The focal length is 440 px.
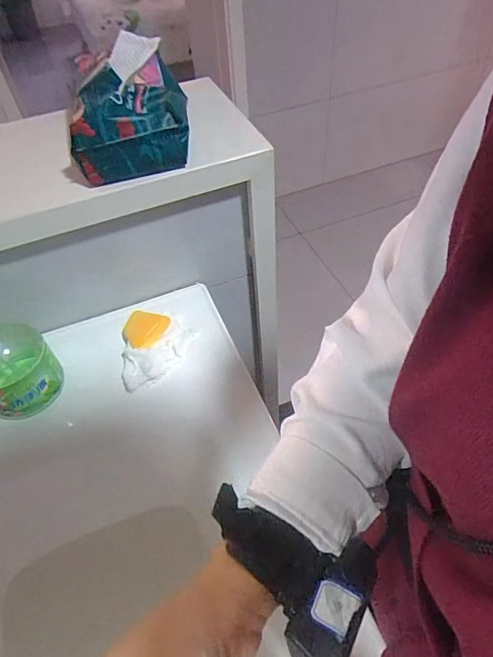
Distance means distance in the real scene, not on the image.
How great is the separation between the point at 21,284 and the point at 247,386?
0.286 metres

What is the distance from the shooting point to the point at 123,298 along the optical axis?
581 mm

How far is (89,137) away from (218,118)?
0.167 meters

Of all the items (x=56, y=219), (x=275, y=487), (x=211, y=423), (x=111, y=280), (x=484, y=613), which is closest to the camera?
(x=484, y=613)

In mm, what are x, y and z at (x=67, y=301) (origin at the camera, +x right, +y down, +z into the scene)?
(-223, -34, 548)

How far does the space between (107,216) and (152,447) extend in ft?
0.860

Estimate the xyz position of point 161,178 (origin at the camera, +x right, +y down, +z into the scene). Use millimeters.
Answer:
(-90, -158, 462)

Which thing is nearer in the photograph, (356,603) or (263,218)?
(356,603)

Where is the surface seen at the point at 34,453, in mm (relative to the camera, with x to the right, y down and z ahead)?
(-230, 136, 477)

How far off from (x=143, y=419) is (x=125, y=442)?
0.034m

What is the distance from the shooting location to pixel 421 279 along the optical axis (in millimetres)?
246

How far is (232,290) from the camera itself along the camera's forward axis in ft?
2.111

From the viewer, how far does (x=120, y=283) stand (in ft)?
1.840

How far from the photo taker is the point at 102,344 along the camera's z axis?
0.558 metres

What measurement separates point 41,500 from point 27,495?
0.051 ft

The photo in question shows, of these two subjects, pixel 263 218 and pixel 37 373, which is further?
pixel 263 218

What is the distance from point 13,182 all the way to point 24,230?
0.218 ft

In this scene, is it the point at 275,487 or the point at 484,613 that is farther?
the point at 275,487

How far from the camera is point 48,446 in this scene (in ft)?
1.582

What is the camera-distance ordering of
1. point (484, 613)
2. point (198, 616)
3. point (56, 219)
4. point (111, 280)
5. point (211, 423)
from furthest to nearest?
point (111, 280) > point (211, 423) > point (56, 219) > point (198, 616) > point (484, 613)

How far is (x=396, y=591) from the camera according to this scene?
0.300 meters

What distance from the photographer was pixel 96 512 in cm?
50.1

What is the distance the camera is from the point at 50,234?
45.8cm
